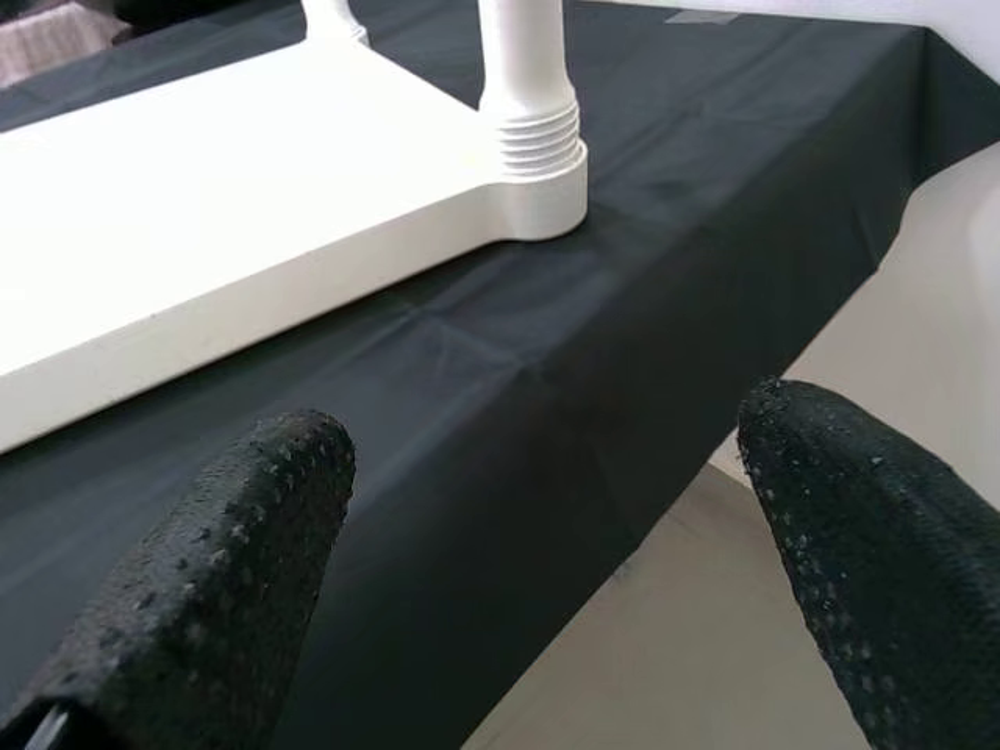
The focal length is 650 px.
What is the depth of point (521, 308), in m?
0.27
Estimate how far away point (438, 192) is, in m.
0.29
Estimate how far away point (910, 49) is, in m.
0.41
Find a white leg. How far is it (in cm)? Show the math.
Pixel: (324, 27)
Edges: (307, 21), (357, 21)
Span in pixels = 357 - 307 = 50 px
Real span: about 3.8 cm
Distance from the camera = focal length * real span / span in pixels = 650 * 3.8 / 50 = 49.4 cm
